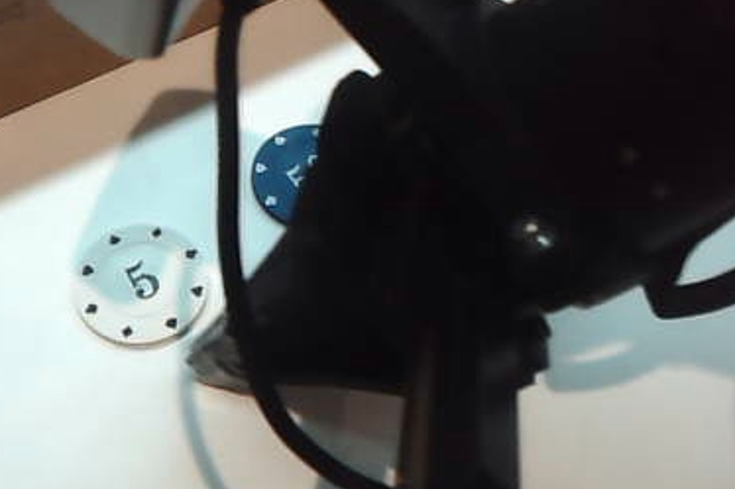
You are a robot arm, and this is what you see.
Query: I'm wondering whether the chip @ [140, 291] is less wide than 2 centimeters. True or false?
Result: False
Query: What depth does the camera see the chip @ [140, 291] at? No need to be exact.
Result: It's about 25 centimeters away.
